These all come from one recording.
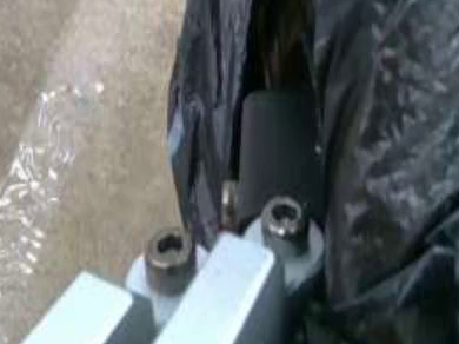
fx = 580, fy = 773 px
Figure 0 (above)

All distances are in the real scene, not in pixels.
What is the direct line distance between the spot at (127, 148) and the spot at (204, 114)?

364 millimetres

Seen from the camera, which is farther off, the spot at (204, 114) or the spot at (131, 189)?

the spot at (131, 189)

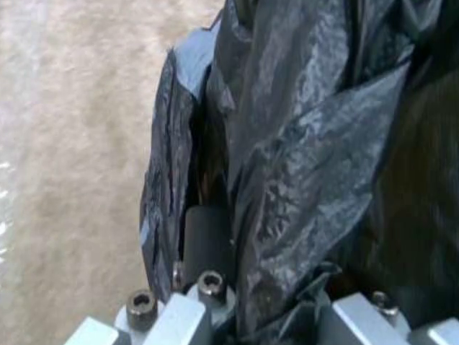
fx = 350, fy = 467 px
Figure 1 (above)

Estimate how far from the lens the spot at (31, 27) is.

494 millimetres

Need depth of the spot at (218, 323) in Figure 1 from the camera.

94 millimetres

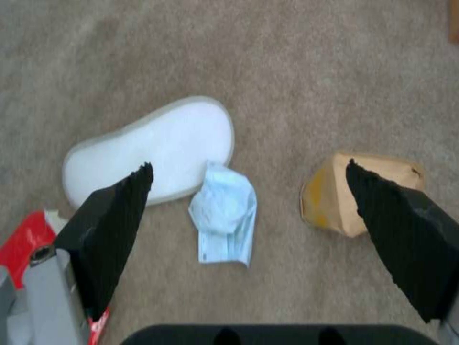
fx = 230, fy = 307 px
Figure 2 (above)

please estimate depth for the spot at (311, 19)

539 millimetres

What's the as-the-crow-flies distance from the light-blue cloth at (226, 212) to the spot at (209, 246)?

45 millimetres

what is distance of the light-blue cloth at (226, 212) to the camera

339 millimetres

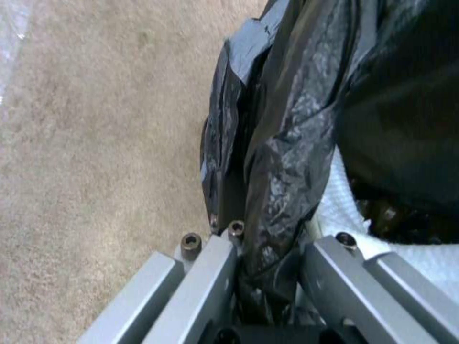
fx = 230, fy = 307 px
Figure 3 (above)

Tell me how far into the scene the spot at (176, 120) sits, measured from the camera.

334 millimetres

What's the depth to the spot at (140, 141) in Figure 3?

322 millimetres

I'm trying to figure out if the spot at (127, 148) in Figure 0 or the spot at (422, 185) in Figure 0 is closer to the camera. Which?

the spot at (422, 185) in Figure 0

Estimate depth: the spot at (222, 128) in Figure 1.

120 millimetres

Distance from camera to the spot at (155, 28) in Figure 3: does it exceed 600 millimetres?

no

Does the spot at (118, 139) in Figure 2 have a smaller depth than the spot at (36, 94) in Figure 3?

no

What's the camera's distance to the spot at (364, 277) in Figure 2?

349 millimetres

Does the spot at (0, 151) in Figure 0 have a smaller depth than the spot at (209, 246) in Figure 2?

no

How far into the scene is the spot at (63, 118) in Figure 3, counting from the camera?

293 millimetres

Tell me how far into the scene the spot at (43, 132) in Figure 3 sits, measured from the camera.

287 millimetres

